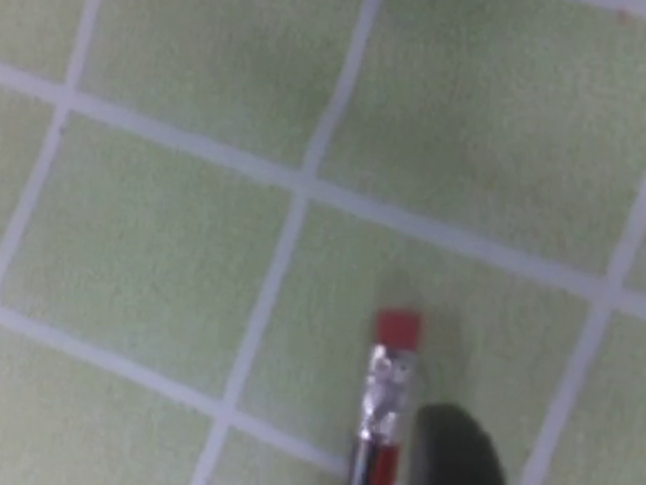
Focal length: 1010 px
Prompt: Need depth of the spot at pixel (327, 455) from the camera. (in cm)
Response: 16.5 cm.

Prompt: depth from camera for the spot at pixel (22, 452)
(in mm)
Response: 183 mm.

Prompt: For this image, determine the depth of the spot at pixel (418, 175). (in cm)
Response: 16.3 cm.

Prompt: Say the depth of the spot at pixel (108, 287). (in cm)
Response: 17.9 cm.

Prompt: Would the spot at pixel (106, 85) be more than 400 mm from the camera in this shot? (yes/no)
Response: No.

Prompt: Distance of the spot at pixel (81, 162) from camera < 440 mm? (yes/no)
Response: Yes.

